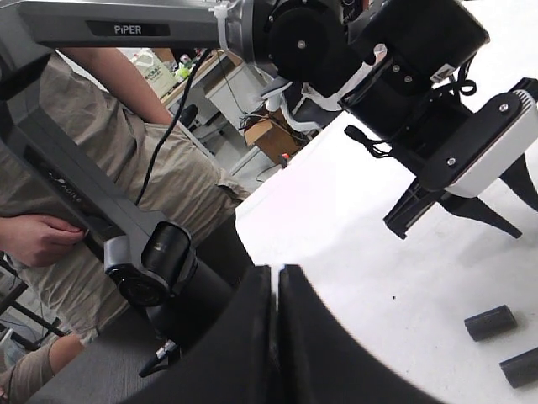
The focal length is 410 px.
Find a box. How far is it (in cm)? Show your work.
Location: (267, 135)
Opposite edges: (264, 151), (281, 126)
Span in pixels = √((281 - 264)² + (151 - 126)²) = 30 px
Actual span ≈ 20.3 cm
Distance from the camera = focal length · actual span / span in pixels = 410 · 20.3 / 30 = 277.4 cm
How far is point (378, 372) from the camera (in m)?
0.068
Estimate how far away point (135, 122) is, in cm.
80.9
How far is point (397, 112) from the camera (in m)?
0.291
